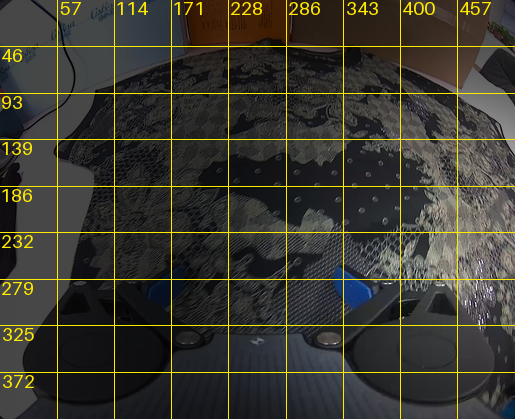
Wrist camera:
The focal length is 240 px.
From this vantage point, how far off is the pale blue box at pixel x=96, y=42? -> 0.252 meters
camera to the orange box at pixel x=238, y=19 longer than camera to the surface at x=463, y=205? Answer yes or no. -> yes
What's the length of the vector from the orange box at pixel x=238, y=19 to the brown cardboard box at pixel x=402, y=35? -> 0.297 meters
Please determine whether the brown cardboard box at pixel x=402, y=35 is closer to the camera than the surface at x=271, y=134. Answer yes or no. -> no
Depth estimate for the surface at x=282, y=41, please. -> 0.347 meters
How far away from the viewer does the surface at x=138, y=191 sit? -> 0.194 meters
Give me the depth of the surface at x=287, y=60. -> 0.323 meters
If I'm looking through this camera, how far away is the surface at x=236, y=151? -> 0.218 meters
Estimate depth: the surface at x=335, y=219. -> 0.181 meters
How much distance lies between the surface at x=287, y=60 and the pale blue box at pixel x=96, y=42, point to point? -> 0.326 meters
